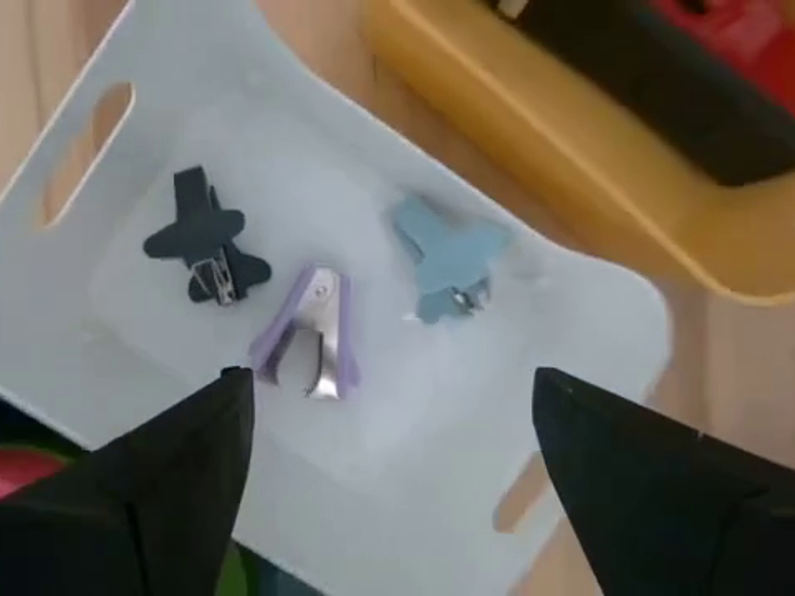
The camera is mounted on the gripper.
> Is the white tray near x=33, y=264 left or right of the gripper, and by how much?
Centering the tool tip on the white tray near x=33, y=264 calls for a sideways translation of 0.12 m left.
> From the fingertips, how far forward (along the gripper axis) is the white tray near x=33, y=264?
The along-axis distance from the fingertips to the white tray near x=33, y=264 works out to 0.08 m.
